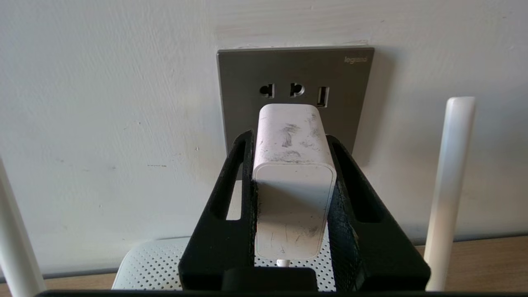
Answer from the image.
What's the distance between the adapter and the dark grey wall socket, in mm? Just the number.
81
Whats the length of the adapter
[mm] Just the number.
69
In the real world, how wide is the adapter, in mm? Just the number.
28
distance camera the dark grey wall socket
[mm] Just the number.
152
